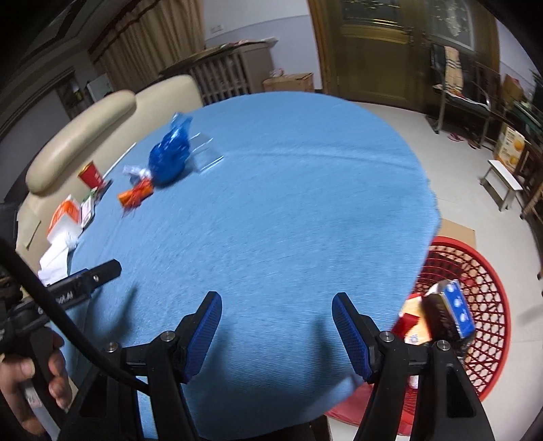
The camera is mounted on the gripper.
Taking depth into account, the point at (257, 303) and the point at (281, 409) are 0.091 meters apart.
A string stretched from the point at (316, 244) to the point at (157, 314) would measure 0.173 meters.
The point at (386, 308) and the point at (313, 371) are 0.075 meters apart.
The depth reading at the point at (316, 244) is 0.191 meters.
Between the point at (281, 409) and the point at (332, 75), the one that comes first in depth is the point at (281, 409).
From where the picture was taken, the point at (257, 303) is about 0.169 meters away.
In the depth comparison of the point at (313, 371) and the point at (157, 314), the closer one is the point at (313, 371).
